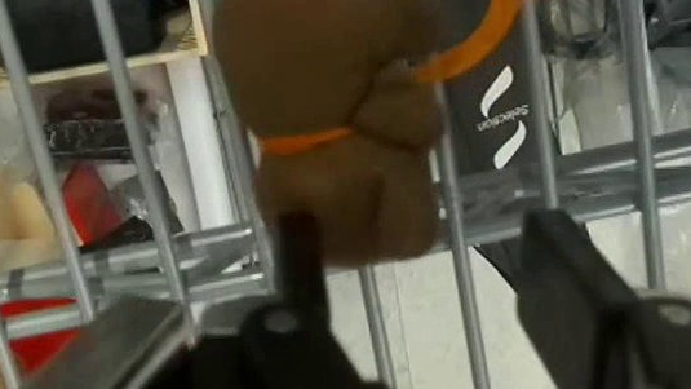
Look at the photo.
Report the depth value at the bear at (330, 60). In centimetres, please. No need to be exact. The bear at (330, 60) has a depth from the camera of 20 cm.
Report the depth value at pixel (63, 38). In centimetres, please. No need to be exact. Pixel (63, 38) has a depth from the camera of 52 cm.
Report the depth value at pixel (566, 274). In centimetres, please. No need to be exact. Pixel (566, 274) has a depth from the camera of 15 cm.
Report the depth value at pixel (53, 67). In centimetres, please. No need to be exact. Pixel (53, 67) has a depth from the camera of 54 cm.
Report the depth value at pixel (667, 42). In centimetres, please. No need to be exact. Pixel (667, 42) has a depth from the camera of 67 cm.
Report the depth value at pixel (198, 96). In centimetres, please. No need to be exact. Pixel (198, 96) has a depth from the camera of 60 cm.
